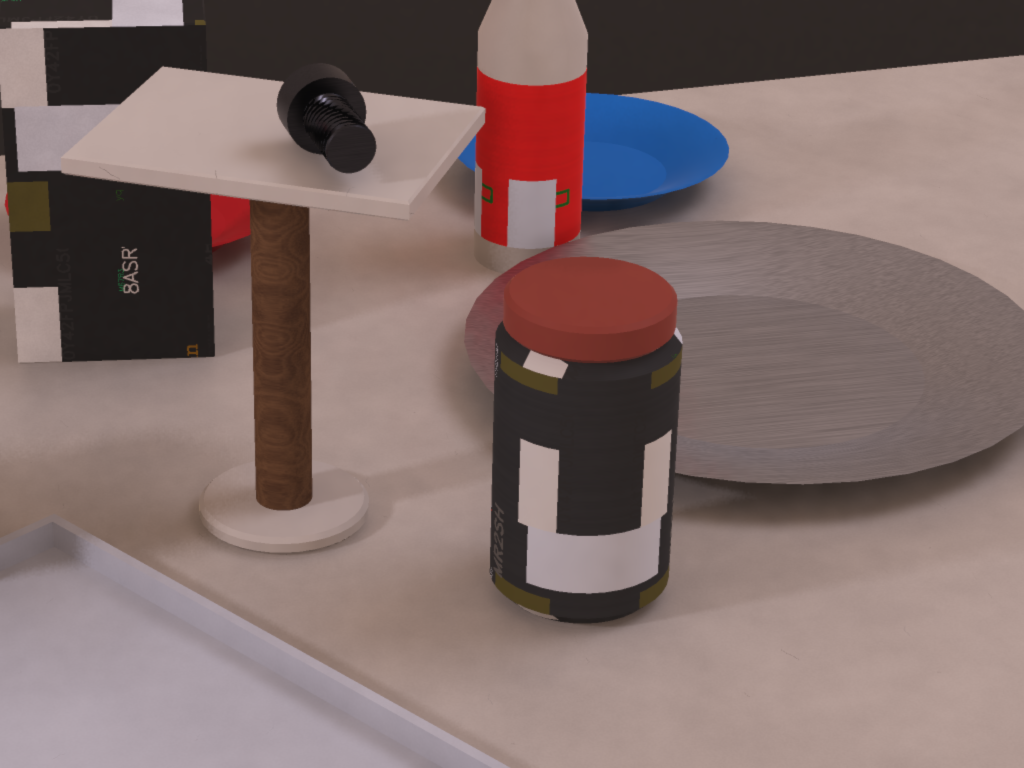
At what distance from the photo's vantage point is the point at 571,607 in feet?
3.496

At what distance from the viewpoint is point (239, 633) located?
3.419 feet

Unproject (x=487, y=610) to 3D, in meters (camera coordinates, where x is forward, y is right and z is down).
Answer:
(1.083, -0.010, 0.089)

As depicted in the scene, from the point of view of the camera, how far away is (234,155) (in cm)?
104.4

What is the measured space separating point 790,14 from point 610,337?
2.770m

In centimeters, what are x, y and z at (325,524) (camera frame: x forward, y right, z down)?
(112.3, -7.6, 5.7)

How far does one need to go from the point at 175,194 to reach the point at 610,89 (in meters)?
2.262

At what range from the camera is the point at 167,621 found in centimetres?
106.4

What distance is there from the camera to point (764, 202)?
1447 millimetres

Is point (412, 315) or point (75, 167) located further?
point (412, 315)

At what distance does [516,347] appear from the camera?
1.035m

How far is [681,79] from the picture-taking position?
3496 millimetres

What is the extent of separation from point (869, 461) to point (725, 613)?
0.123 meters

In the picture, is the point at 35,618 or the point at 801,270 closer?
the point at 35,618

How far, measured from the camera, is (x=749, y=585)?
3.622 ft

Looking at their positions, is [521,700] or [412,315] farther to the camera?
[412,315]

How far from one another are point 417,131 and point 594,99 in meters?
0.463
